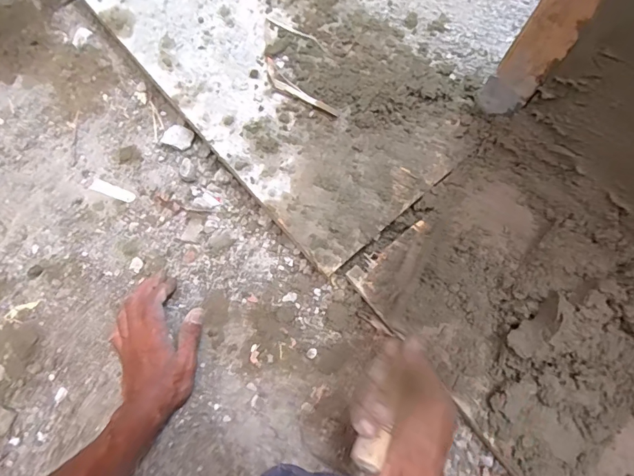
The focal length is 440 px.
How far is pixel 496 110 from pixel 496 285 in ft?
0.74

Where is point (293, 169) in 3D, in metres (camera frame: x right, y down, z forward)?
(-0.032, -0.091, 0.581)

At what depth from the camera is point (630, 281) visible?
0.48 m

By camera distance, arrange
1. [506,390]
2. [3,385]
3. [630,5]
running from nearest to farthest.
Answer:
1. [630,5]
2. [506,390]
3. [3,385]

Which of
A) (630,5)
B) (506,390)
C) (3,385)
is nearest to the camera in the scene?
(630,5)

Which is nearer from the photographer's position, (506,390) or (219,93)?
(506,390)

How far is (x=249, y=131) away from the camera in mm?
595

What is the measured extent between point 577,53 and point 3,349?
0.75m

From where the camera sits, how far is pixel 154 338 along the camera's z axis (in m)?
0.52

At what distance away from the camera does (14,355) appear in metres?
0.57

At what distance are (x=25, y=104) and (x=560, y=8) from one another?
2.373ft

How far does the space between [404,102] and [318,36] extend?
0.16m

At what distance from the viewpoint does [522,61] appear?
47.7cm

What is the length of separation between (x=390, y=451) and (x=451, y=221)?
11.65 inches

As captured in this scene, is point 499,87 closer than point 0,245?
Yes

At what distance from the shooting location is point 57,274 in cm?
60.2

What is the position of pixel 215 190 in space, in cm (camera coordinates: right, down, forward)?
(-14.6, -6.8, 62.7)

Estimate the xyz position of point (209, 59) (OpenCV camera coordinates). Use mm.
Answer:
(-154, -255, 624)

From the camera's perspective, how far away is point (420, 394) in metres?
0.40

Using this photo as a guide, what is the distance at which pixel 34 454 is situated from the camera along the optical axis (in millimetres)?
538

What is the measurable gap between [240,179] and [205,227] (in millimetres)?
90

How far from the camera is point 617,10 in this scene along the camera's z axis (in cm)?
36.1
